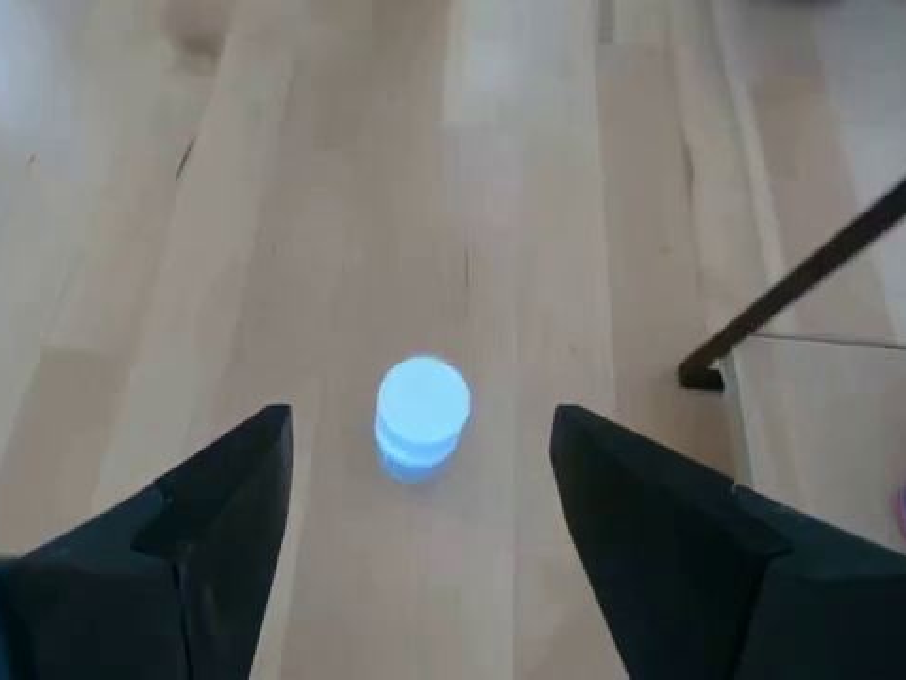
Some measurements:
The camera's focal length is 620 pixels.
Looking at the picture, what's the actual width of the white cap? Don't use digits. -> Thirty-three millimetres.
